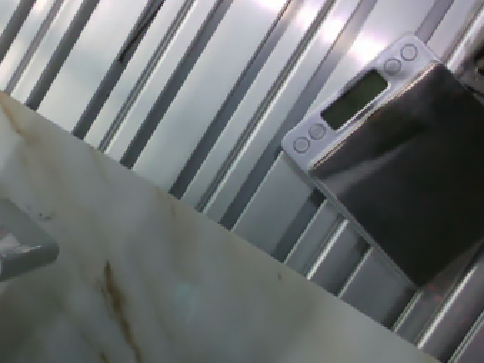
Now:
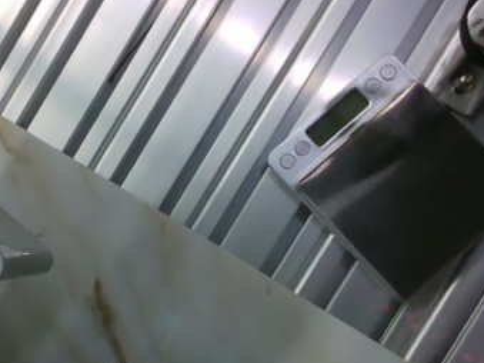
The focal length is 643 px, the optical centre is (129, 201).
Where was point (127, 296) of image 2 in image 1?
[137, 280]
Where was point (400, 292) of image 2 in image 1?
[414, 280]
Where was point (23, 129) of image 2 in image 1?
[32, 110]
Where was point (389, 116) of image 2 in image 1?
[407, 97]
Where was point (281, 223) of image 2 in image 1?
[295, 207]
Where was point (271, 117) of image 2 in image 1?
[286, 99]
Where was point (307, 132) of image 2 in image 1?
[323, 114]
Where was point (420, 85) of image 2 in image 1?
[441, 65]
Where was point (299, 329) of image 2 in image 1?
[310, 315]
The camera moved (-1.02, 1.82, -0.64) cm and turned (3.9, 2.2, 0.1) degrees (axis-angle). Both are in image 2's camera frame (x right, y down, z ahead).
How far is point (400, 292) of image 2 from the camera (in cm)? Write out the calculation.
Match in image 1: (414, 280)
Lens distortion: small
With the camera's turn undone = (414, 280) rotated by (-3.9, -2.2, -0.1) degrees = (388, 323)
Shift in y = 323 - 292 = 31 px
Pixels from centre = 323 - 201 = 122 px
Depth = (focal length * move down - pixels from centre * move ahead) / shift = (643 * 1.82 - 122 * (-0.64)) / 31 = (1170.26 - (-78.08)) / 31 = 1248.34 / 31 = 40.3 cm
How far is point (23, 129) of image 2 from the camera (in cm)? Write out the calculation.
Match in image 1: (32, 110)
Lens distortion: small
With the camera's turn undone = (32, 110) rotated by (-3.9, -2.2, -0.1) degrees = (7, 154)
Shift in y = 154 - 129 = 25 px
Pixels from centre = 154 - 201 = -47 px
Depth = (focal length * move down - pixels from centre * move ahead) / shift = (643 * 1.82 - (-47) * (-0.64)) / 25 = (1170.26 - 30.08) / 25 = 1140.18 / 25 = 45.6 cm
